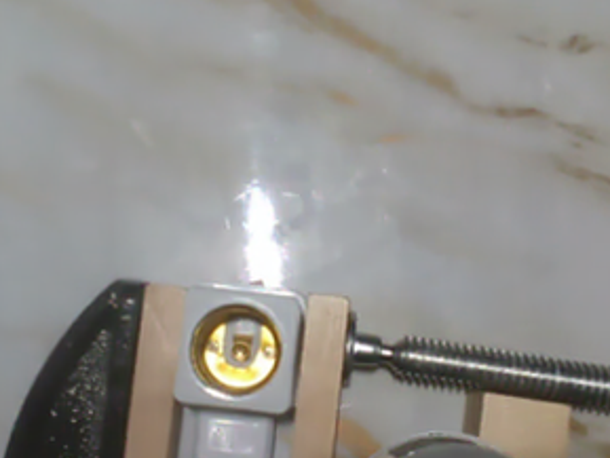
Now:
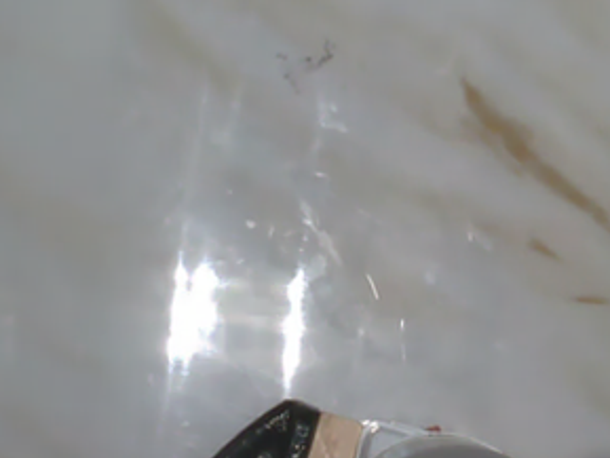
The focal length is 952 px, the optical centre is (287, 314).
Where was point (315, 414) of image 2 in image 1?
[140, 286]
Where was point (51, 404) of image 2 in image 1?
out of view
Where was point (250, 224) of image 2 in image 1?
[61, 124]
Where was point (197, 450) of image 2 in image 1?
[48, 343]
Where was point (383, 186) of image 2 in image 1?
[180, 64]
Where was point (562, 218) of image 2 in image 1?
[355, 64]
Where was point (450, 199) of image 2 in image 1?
[246, 65]
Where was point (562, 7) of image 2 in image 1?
out of view
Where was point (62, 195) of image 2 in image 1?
out of view
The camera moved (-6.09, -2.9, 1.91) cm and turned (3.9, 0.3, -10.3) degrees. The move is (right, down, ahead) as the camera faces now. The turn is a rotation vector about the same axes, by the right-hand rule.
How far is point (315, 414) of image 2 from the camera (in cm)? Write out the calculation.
In image 1: (140, 286)
Lens distortion: small
Without the rotation = (140, 286) rotated by (-3.9, -0.3, 10.3) degrees = (137, 324)
Disparity in x = 137 - 315 = -178 px
Pixels from centre = 137 - 287 = -150 px
Depth = (focal length × move right - pixels from centre × move ahead) / disparity = (952 × (-6.09) - (-150) × 1.91) / (-178) = (-5797.68 - (-286.5)) / (-178) = -5511.18 / (-178) = 31.0 cm
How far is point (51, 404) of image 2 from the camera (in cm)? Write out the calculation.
In image 1: out of view, so can't triangulate
Estimated depth ≈ 33.1 cm
